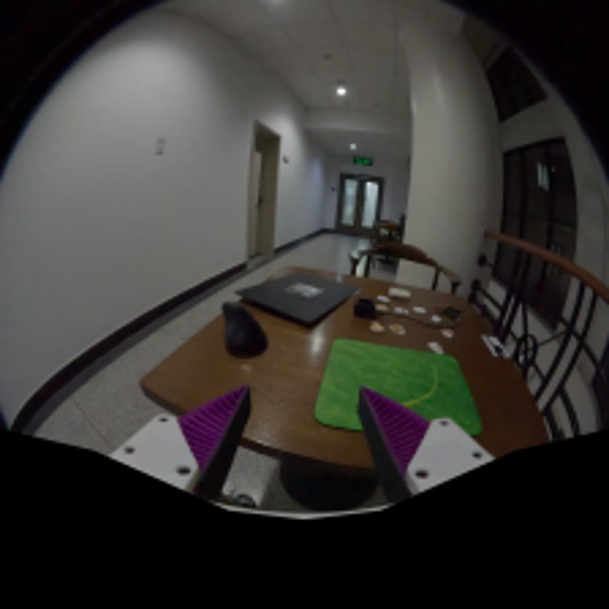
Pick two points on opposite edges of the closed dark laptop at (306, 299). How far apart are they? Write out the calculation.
Real size ≈ 26.3 cm
Edge pixels: (243, 299), (346, 299)
Size in the image = 346 − 243 = 103 px
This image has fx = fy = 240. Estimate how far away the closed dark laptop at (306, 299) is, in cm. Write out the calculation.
Distance = focal length × real size ÷ size in the image = 240 × 26.3 ÷ 103 = 61.3 cm
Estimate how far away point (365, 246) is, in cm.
554.6
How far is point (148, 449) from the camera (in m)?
0.066
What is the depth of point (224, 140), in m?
1.912
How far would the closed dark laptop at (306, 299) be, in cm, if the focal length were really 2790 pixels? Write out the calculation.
Distance = focal length × real size ÷ size in the image = 2790 × 26.3 ÷ 103 = 712.4 cm
